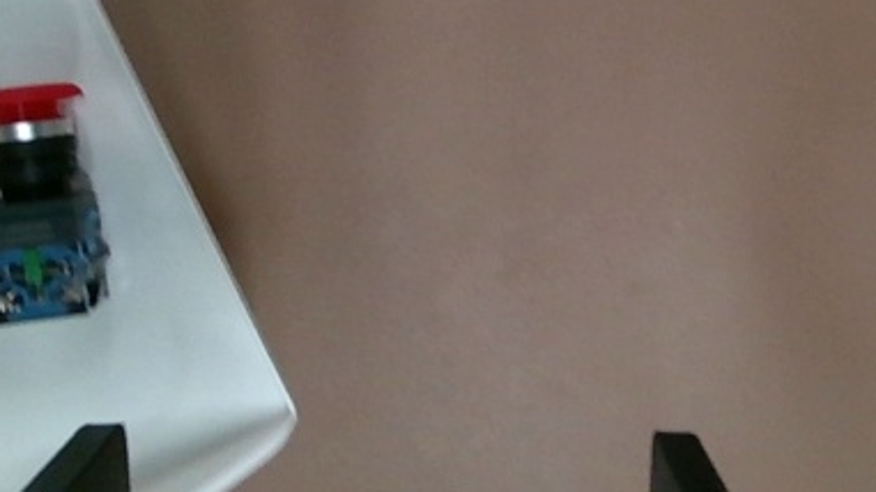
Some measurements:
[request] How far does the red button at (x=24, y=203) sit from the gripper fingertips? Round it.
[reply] Approx. 20 centimetres.
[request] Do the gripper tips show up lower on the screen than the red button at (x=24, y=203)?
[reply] Yes.
